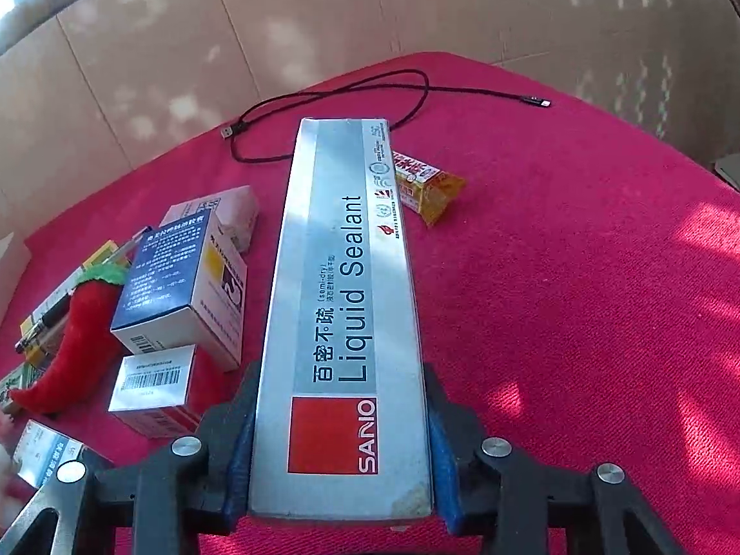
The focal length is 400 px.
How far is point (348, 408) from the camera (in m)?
0.092
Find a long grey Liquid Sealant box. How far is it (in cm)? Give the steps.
Location: (344, 308)
Edge pixels: (266, 320), (417, 321)
Apparent span = sqrt((417 - 266)^2 + (321 - 320)^2) = 151 px
Actual span ≈ 4.1 cm
Depth = focal length * actual span / apparent span = 400 * 4.1 / 151 = 10.9 cm
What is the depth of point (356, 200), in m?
0.139
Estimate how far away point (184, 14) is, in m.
0.380
